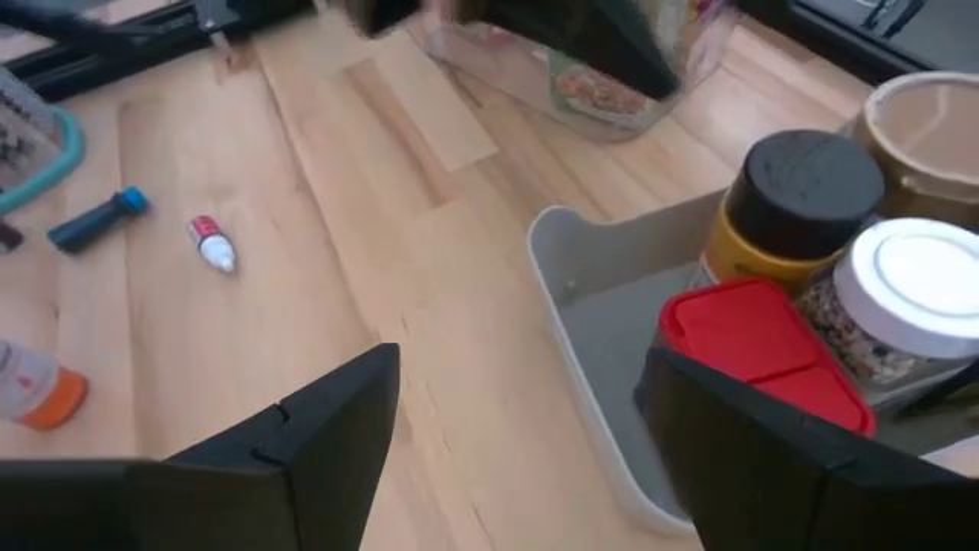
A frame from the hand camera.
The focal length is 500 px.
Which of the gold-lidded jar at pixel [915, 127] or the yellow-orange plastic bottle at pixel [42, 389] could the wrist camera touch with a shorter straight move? The gold-lidded jar.
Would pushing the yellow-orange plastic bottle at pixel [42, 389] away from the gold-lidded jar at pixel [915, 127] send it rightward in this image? No.
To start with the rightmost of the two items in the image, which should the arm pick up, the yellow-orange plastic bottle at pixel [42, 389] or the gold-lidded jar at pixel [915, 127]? The gold-lidded jar.
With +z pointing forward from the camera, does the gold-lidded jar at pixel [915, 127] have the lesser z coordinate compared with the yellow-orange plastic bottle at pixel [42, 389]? Yes.
